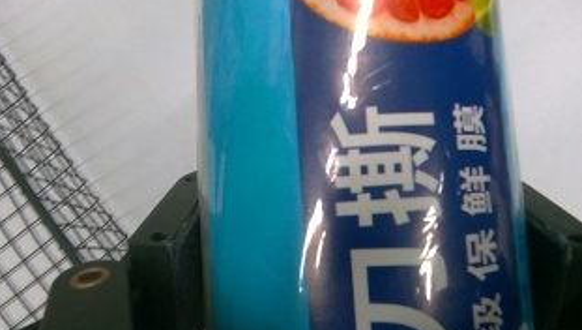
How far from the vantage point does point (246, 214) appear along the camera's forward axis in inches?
2.49

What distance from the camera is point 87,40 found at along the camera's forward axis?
247 millimetres

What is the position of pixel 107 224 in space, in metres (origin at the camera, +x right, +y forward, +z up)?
(-0.102, 0.228, -0.033)

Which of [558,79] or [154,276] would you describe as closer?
[154,276]

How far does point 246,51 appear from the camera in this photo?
0.065 meters

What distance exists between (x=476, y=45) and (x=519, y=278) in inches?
1.51

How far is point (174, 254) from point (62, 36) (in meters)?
0.233

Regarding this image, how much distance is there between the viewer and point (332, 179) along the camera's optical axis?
59 millimetres

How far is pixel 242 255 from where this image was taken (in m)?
0.063

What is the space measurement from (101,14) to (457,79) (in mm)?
247

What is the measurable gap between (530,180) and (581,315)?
0.175m

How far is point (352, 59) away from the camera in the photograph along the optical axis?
0.199ft

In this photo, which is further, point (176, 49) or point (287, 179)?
point (176, 49)

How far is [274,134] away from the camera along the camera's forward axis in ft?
0.203

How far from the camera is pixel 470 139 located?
0.203ft

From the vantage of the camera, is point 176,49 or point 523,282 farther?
point 176,49

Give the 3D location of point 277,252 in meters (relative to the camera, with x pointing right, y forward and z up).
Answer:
(-0.002, 0.060, -0.013)

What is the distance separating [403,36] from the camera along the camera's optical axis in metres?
0.061

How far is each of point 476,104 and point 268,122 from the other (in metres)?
0.033

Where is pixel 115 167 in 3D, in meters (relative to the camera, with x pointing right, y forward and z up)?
(-0.100, 0.234, -0.002)

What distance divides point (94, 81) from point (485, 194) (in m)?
0.238
